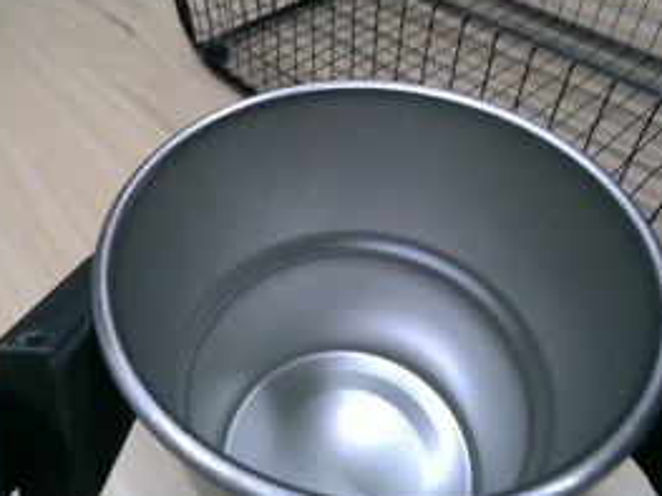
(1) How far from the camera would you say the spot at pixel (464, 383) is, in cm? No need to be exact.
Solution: 12 cm
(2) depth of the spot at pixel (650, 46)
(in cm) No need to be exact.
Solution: 35 cm
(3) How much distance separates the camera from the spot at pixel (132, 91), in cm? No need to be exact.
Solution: 33 cm
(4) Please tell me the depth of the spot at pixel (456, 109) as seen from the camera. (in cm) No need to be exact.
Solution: 9 cm
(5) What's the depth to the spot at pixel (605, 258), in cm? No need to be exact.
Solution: 8 cm
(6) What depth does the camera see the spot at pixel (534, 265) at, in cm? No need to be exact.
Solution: 9 cm
